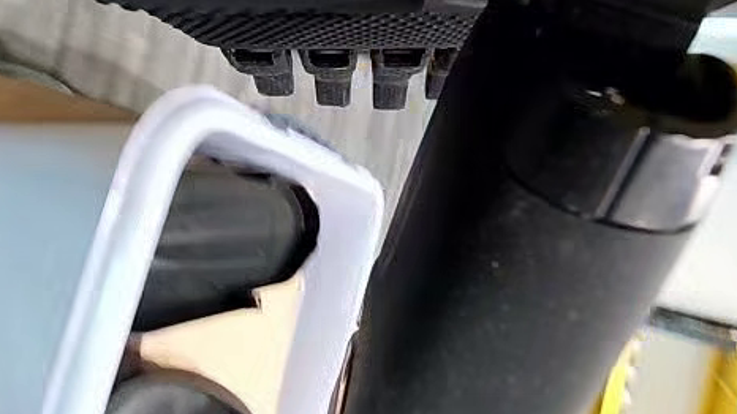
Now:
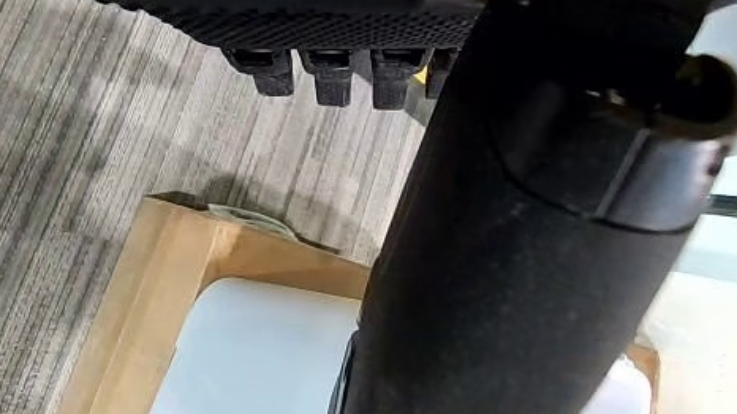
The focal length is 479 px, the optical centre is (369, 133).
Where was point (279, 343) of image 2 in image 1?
[21, 170]
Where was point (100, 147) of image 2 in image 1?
out of view
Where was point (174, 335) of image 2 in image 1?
out of view
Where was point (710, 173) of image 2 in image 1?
on the gripper
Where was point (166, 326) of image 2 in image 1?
out of view
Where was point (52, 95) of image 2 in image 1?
out of view
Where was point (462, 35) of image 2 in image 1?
on the gripper
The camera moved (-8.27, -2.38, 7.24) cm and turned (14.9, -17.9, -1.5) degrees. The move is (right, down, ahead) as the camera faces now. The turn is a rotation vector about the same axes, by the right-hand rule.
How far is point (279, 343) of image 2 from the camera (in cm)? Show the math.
Match in image 1: (21, 170)
Lens distortion: small
Without the rotation = (21, 170) rotated by (-14.9, 17.9, 1.5) degrees = (200, 279)
Parallax in x = 200 - 279 = -79 px
Pixels from centre = 200 - 369 = -169 px
Depth = (focal length * move right - pixels from centre * move ahead) / parallax = (479 * (-8.27) - (-169) * 7.24) / (-79) = (-3961.33 - (-1223.56)) / (-79) = -2737.77 / (-79) = 34.7 cm
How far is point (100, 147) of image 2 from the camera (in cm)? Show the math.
Match in image 1: out of view, so can't triangulate
Depth by eye ≈ 51.7 cm
